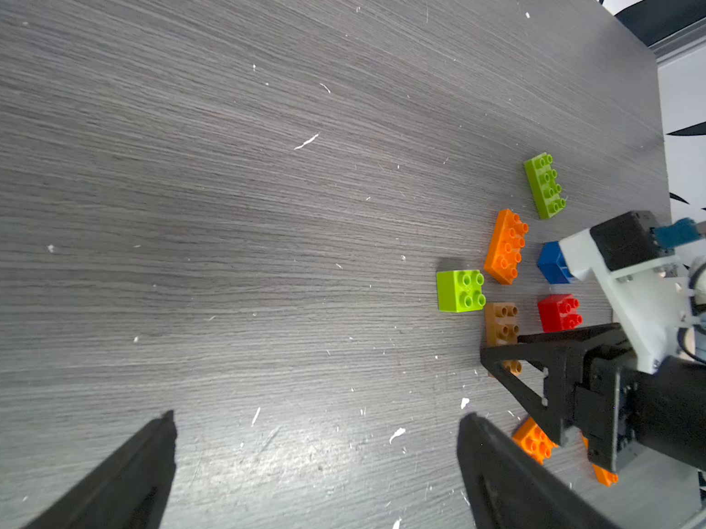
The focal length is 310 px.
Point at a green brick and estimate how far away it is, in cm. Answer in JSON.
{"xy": [461, 297], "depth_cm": 24.6}
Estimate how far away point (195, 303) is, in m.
0.179
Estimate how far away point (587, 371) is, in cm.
19.8
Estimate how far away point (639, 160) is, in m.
0.484
